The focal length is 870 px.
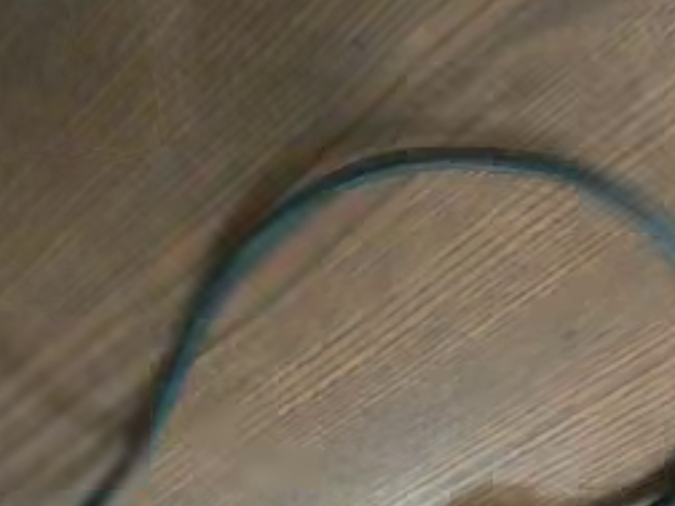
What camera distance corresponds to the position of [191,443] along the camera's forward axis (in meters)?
0.27

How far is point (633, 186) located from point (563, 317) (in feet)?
0.12

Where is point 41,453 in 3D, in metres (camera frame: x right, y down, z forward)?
(-0.092, 0.064, 0.292)

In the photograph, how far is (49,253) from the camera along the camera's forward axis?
25.9 cm

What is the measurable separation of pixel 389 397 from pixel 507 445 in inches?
1.37

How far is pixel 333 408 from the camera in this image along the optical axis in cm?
24.7

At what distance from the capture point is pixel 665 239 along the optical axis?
7.70 inches

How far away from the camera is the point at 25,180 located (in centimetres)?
25.2

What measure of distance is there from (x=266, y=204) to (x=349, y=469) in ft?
0.27

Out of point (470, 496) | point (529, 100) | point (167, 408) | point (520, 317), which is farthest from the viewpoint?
point (167, 408)

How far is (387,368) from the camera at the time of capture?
23.5 centimetres

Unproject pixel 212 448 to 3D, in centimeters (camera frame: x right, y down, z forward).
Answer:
(-3.6, 5.9, 26.7)

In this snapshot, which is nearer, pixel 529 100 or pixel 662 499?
pixel 529 100

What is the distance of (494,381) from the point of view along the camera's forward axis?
0.23 metres

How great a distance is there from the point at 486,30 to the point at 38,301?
153 mm

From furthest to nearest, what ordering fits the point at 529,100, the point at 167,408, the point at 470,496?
1. the point at 167,408
2. the point at 470,496
3. the point at 529,100

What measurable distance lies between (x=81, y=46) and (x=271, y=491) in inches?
5.31

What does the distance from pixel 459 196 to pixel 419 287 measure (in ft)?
0.09

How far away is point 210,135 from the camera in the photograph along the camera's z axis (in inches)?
8.96

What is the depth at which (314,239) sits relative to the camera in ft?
0.75

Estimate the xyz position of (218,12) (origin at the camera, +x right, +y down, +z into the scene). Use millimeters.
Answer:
(-27, -57, 214)

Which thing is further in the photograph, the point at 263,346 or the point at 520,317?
the point at 263,346

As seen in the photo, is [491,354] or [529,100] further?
[491,354]
